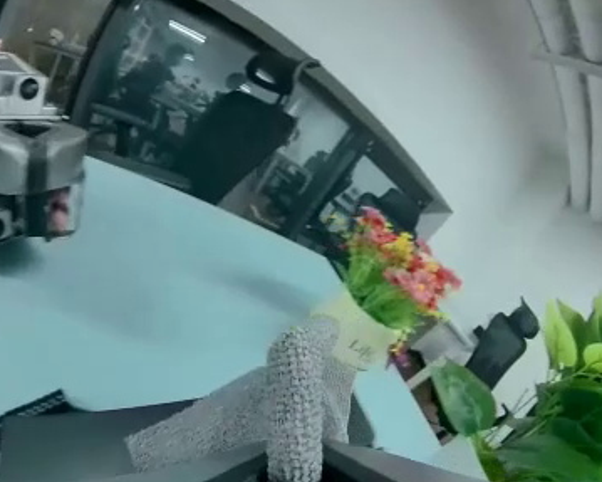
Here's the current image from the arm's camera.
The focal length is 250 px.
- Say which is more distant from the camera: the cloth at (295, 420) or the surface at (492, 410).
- the surface at (492, 410)
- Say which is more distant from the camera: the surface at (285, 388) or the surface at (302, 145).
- the surface at (302, 145)
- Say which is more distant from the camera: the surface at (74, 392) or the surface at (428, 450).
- the surface at (428, 450)
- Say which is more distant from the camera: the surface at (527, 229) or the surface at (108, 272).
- the surface at (527, 229)
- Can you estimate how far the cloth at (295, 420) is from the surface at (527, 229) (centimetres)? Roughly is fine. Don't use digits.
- three hundred fifty-nine centimetres
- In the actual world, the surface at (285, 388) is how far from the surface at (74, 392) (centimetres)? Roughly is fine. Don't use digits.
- seventeen centimetres
